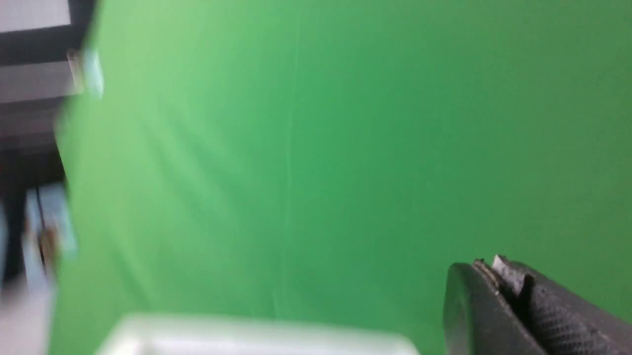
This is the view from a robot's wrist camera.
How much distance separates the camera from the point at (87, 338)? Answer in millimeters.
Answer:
638mm
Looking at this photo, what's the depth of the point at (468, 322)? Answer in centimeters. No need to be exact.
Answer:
9cm
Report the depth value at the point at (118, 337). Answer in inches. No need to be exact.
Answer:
24in
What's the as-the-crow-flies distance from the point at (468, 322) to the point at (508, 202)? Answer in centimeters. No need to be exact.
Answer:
28cm
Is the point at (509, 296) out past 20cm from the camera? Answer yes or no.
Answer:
no
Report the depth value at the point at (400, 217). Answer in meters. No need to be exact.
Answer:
0.40m
